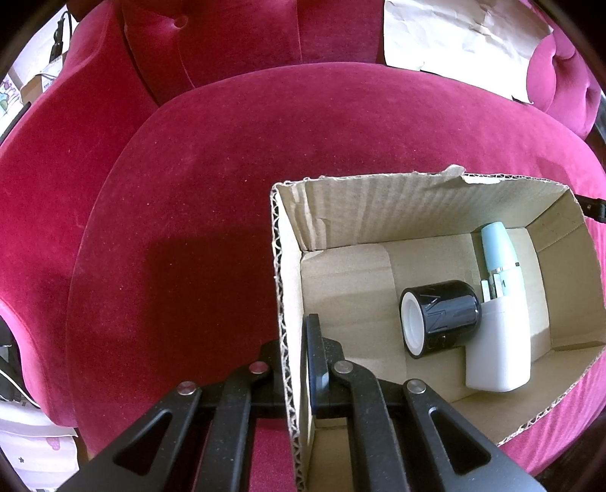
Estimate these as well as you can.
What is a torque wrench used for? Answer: A torque wrench is used to tighten a bolt or nut to a set amount of turning force.
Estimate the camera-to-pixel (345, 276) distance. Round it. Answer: 14 cm.
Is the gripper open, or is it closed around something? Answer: The gripper is nearly closed, with its fingers on either side of the box's wall.
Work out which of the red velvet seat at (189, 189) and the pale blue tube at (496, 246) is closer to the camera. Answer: The pale blue tube.
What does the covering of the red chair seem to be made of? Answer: Velvet or a similar plush fabric
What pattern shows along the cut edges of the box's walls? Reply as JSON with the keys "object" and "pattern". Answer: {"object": "box", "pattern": "wavy corrugated zigzag"}
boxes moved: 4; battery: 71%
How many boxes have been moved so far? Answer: 4 boxes
